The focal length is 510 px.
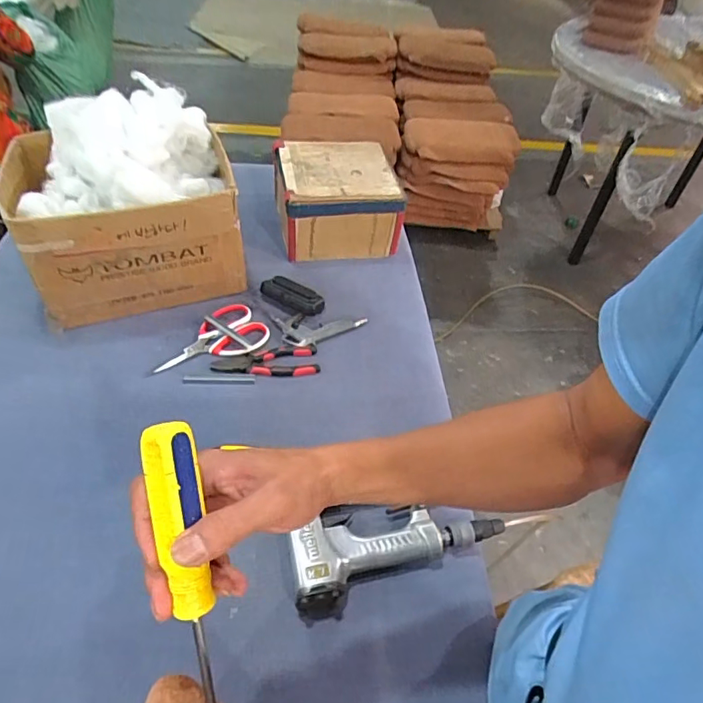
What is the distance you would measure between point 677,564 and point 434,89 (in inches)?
83.09

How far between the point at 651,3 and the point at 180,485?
2.112 m

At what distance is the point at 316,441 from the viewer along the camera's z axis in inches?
27.19

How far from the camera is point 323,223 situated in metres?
0.874

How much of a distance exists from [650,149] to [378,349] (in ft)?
5.046

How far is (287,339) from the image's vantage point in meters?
0.790

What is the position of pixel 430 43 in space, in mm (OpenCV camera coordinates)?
(316, -1232, 2023)

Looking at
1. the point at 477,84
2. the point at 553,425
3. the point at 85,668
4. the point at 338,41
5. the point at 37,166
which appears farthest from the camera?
the point at 338,41

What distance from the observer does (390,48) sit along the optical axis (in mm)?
2153

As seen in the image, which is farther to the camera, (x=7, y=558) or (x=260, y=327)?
(x=260, y=327)

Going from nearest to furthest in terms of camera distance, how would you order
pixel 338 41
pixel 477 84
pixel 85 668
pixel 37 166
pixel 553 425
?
1. pixel 553 425
2. pixel 85 668
3. pixel 37 166
4. pixel 477 84
5. pixel 338 41

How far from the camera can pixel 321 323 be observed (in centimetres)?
81.8

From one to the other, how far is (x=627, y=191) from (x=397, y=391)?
1509mm

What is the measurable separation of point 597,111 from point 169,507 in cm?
233.6

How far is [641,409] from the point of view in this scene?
1.035 feet

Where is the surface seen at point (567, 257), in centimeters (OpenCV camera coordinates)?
(93.9, -40.6, 219.2)

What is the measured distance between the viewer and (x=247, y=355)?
761mm

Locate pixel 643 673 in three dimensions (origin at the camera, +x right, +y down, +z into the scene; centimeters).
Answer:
(15.5, 17.1, 26.8)

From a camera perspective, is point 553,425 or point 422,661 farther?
point 422,661

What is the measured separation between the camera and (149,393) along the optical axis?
28.01 inches

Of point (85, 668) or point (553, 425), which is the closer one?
point (553, 425)

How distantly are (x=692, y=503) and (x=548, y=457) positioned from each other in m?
0.134

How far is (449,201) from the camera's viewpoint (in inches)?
79.38
